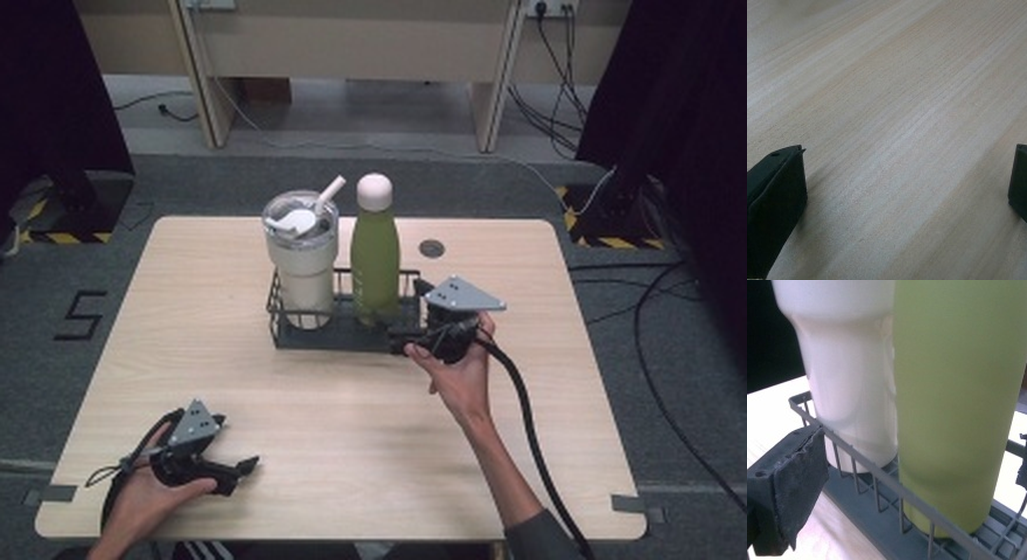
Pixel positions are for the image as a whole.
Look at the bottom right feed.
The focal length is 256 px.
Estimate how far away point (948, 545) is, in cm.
20.3
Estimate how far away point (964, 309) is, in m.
0.099
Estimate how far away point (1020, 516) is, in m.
0.198
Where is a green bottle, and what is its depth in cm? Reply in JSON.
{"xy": [960, 396], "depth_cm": 11.7}
